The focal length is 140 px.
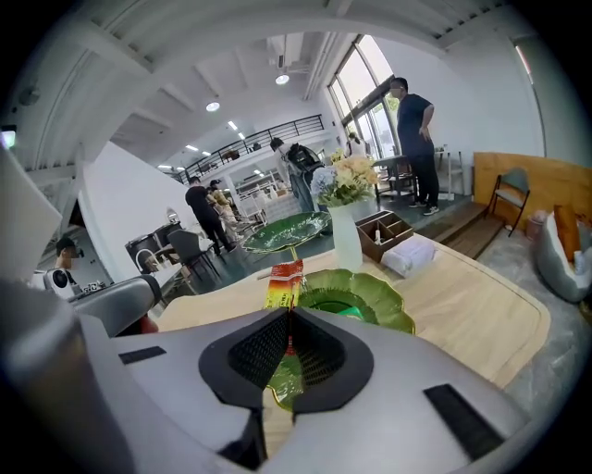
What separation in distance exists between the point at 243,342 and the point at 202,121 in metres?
6.39

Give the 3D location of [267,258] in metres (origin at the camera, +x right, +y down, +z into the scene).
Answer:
(-0.352, 0.277, 1.843)

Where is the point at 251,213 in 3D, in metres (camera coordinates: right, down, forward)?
(-1.043, -0.600, 3.296)

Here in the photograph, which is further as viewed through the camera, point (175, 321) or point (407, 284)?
point (175, 321)

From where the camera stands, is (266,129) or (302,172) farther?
(266,129)

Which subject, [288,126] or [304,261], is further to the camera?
[288,126]

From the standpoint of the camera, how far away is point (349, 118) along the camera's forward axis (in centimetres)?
374.4

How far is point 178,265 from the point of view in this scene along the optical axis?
1.23 m

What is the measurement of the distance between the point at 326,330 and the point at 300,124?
6797 millimetres

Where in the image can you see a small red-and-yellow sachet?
(284,282)

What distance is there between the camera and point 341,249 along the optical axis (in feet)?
1.55

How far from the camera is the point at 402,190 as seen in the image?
1.97 meters

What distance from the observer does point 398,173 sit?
1717 millimetres

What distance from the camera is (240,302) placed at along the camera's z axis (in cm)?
51.2

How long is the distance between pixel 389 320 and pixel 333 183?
1.030 feet

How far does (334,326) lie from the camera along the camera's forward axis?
0.241ft

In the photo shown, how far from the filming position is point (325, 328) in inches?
2.86

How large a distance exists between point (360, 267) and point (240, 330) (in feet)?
1.60
